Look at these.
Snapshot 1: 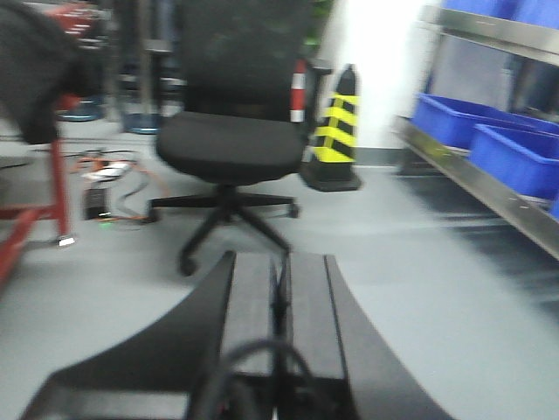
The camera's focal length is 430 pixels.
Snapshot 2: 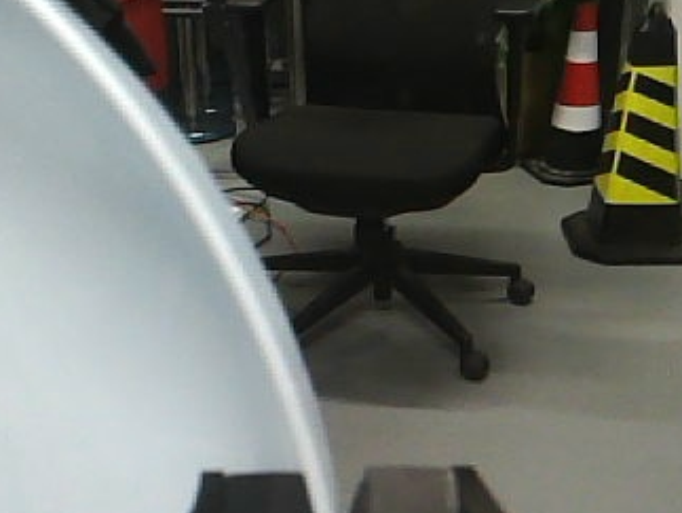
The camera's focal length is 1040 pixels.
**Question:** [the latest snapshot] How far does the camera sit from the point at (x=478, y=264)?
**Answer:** About 2.43 m

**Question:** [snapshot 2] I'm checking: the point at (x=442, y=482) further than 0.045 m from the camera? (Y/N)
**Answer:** Y

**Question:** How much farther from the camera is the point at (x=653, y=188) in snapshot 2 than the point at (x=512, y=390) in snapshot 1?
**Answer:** 1.49 m

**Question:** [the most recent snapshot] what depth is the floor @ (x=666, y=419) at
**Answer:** About 1.97 m

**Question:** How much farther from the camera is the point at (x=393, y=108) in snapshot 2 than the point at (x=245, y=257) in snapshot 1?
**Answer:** 2.22 m

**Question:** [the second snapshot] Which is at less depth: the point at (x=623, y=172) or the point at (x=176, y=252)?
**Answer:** The point at (x=176, y=252)

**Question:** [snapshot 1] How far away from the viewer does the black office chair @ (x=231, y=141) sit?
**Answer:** About 1.36 m

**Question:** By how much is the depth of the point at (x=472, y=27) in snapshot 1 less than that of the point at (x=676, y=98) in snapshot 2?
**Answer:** 0.75 m

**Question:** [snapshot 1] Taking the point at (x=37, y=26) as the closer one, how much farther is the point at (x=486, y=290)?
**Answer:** About 0.73 m

